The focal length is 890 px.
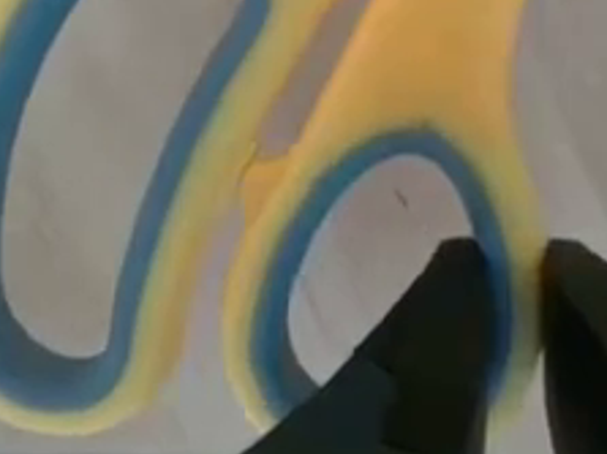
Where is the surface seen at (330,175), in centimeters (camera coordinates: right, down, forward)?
(0.3, -0.6, 9.8)

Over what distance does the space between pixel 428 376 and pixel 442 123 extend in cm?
3.4

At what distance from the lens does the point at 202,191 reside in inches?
3.92

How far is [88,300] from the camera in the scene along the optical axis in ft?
0.57

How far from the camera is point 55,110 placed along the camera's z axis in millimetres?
166

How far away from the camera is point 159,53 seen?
0.16 meters

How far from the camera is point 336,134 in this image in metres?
0.10

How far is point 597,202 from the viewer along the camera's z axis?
0.520 feet

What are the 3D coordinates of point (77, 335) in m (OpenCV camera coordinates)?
(-0.042, 0.020, 0.176)

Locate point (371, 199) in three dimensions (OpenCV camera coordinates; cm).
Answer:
(1.3, -0.5, 16.3)

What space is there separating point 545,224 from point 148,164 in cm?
7.5

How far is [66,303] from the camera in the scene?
0.573 feet

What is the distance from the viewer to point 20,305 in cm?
17.6

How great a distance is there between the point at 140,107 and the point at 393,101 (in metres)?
0.08

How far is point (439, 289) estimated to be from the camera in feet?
0.31
